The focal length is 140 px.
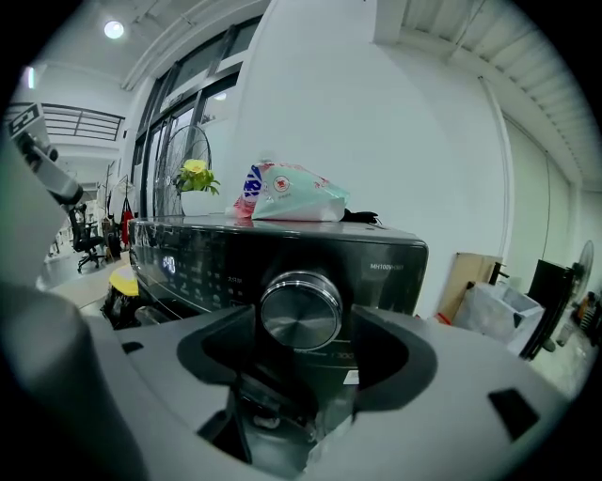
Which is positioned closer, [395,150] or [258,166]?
[258,166]

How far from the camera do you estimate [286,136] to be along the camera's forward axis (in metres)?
0.84

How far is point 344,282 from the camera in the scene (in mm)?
107

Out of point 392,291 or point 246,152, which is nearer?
point 392,291

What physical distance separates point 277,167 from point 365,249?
0.554ft

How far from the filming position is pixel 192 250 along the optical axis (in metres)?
0.13

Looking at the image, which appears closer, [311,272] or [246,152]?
[311,272]

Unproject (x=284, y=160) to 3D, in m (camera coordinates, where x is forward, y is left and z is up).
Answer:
(0.870, 0.105, 0.522)

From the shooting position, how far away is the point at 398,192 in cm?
73.7

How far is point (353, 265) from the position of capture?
0.345 ft

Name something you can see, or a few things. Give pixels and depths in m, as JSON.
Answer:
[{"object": "dial", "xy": [301, 311], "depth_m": 0.095}]

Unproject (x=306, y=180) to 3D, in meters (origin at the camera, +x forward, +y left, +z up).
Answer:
(0.206, -0.009, 0.088)

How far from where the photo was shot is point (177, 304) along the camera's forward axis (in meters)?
0.15

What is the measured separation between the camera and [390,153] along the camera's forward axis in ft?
2.31

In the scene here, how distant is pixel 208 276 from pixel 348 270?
5.28 inches

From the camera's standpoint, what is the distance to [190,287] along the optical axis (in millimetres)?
137

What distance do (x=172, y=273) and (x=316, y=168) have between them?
883 millimetres
